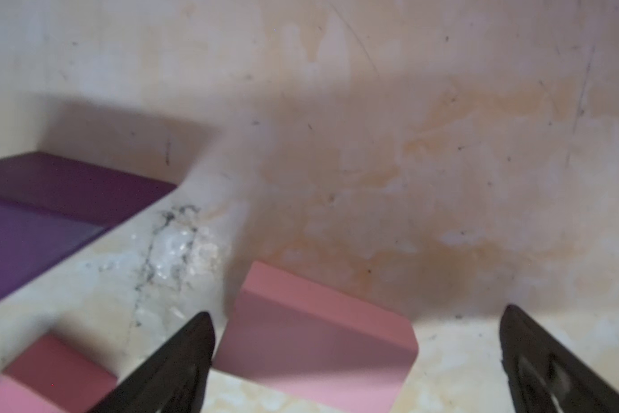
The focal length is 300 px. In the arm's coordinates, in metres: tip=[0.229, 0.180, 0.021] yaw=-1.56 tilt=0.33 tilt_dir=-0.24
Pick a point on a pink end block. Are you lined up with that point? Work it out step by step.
Pink end block: pixel (307, 341)
Going straight down, the gripper lands at: (352, 335)
Error right in the picture: about -0.014 m
Error up in the picture: about 0.000 m
Picture right, in the arm's axes = (cos(yaw), sin(yaw)) = (cos(-1.56), sin(-1.56)) = (0.011, -1.000)
Picture up, in the arm's axes = (-sin(yaw), cos(yaw)) = (1.000, 0.011)
Move = error right * picture right + error up * picture up = -0.014 * (0.011, -1.000) + 0.000 * (1.000, 0.011) = (0.000, 0.014) m
Target = tip + move = (0.229, 0.180) + (0.000, 0.014) = (0.229, 0.194) m
Distance to move = sqrt(0.000^2 + 0.014^2) = 0.014 m
Lined up (within 0.02 m)? 0.014 < 0.02, so yes
